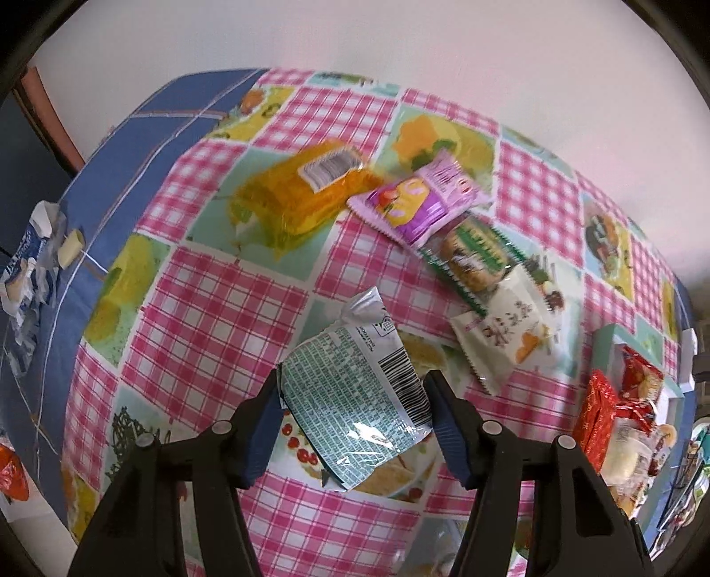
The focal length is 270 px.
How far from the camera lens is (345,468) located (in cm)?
8.7

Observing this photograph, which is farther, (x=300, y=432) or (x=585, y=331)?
(x=585, y=331)

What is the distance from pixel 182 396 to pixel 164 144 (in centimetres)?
28.2

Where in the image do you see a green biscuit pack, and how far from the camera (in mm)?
(477, 258), 171 mm

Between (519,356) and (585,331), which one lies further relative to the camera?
(585,331)

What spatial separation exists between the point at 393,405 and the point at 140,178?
0.32 m

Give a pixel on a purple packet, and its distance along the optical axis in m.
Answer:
(421,204), 0.168 m

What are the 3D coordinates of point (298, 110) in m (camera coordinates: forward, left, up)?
(0.239, 0.061, 0.212)

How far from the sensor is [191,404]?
15.0 centimetres

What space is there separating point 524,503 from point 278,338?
230 millimetres

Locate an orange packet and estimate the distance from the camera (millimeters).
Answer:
(292,200), 159 millimeters

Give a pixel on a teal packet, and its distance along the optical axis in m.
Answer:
(355, 400), 0.092 m

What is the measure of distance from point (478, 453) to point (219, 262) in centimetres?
19.3

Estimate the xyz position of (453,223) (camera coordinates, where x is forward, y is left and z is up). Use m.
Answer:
(0.179, -0.071, 0.057)

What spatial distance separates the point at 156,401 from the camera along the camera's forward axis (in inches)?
5.80

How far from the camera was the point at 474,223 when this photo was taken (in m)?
0.18

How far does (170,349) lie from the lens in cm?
15.9

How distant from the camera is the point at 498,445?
62mm

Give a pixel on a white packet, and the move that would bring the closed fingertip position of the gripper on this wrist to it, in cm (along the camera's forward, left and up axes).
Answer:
(506,333), offset (3.2, -10.2, 1.5)

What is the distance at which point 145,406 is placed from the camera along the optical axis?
0.14 m

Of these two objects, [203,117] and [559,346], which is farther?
[203,117]

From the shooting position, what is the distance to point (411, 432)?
92 millimetres
